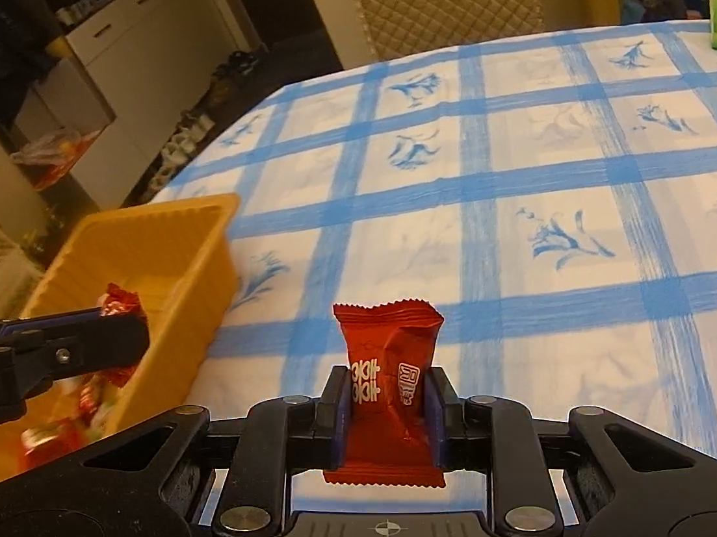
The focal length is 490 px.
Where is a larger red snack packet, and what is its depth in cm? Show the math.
Location: (389, 365)
Edges: (384, 304), (384, 485)
Apparent size = 485 − 304 = 181 px
True size ≈ 5.3 cm
Depth = focal length × true size / apparent size = 490 × 5.3 / 181 = 14.3 cm
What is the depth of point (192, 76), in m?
2.511
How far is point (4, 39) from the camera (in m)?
1.433
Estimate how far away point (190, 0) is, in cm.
245.4
